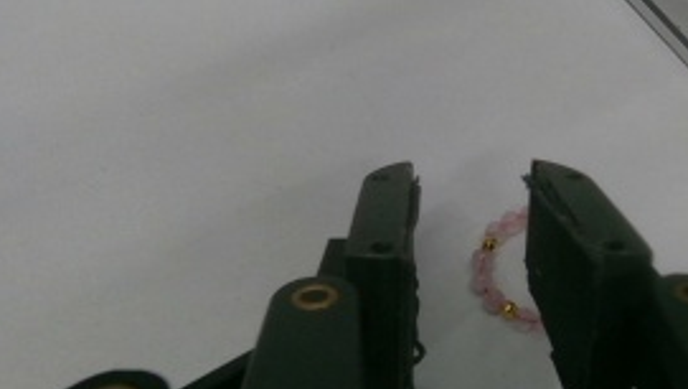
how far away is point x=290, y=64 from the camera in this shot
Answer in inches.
5.6
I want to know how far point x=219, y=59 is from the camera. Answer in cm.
14.3
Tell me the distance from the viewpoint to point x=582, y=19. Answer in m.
0.148
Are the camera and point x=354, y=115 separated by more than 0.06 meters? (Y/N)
Y
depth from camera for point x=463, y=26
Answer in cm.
14.7
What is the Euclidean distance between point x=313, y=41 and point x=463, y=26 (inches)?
1.6
